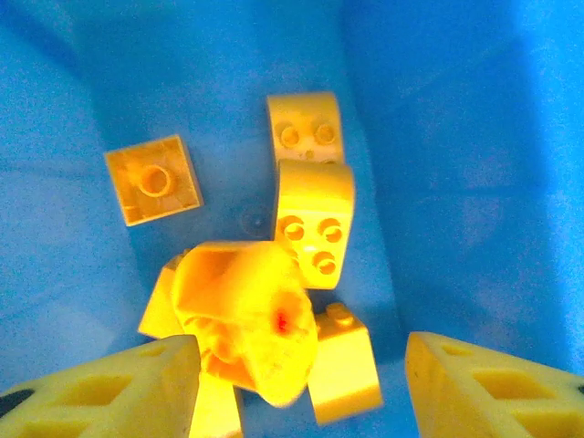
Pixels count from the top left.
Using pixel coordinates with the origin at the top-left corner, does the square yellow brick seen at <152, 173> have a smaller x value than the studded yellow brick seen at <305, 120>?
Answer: Yes
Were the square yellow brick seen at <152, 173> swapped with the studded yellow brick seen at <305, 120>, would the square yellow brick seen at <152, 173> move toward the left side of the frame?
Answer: No
